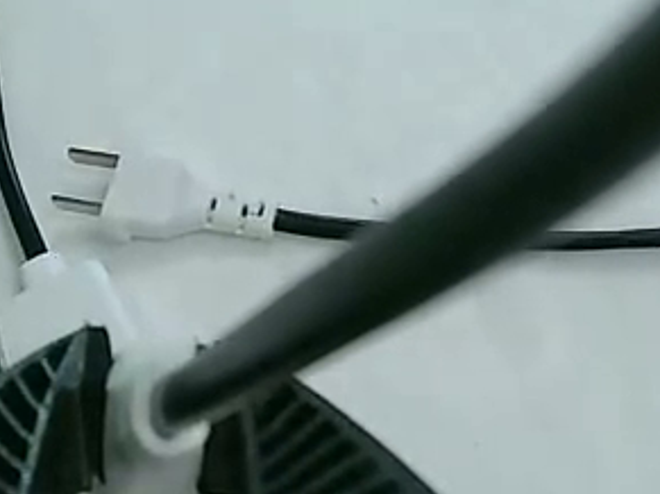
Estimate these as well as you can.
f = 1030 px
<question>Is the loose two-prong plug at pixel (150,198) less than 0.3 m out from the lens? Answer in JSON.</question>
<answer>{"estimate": true}</answer>
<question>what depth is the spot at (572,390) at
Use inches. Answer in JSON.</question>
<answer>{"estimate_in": 8.2}</answer>
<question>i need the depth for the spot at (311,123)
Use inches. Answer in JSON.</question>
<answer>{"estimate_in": 9.2}</answer>
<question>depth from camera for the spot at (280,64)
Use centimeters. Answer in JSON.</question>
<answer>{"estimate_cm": 23.9}</answer>
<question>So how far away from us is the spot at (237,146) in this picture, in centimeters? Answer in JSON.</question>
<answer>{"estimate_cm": 23.4}</answer>
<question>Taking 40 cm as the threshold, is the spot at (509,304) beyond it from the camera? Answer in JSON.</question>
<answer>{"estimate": false}</answer>
